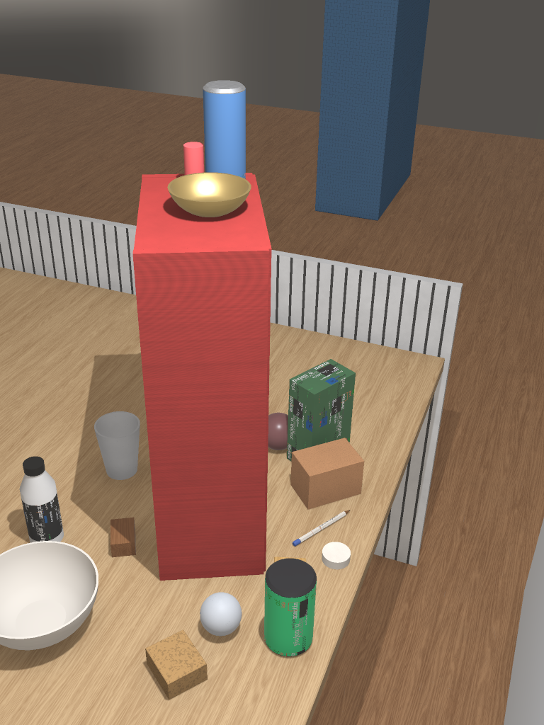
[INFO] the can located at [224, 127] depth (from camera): 3.3 feet.
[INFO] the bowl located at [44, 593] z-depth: 3.8 feet.
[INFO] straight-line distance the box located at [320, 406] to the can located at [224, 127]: 1.6 feet.
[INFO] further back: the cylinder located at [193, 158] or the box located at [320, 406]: The box.
